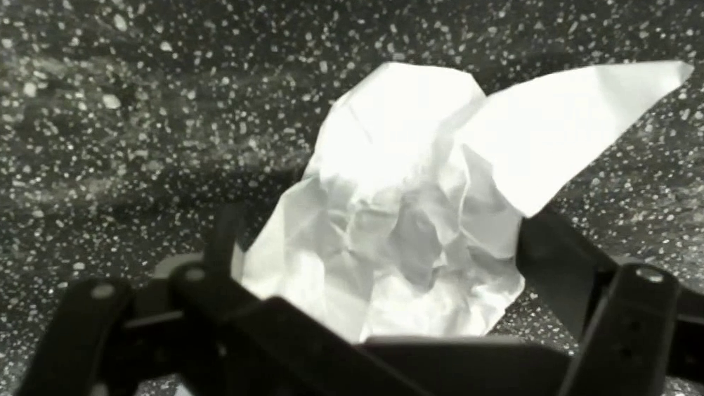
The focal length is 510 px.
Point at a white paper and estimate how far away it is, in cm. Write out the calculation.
Position in the image: (443, 160)
Edges: (354, 88), (520, 217)
Size in the image = √((520 − 354)² + (217 − 88)²) = 210 px
Physical size ≈ 6.3 cm
Distance from the camera = focal length × physical size ÷ size in the image = 510 × 6.3 ÷ 210 = 15.3 cm
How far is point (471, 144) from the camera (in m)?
0.155
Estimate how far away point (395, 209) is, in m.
0.161
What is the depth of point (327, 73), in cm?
15.9
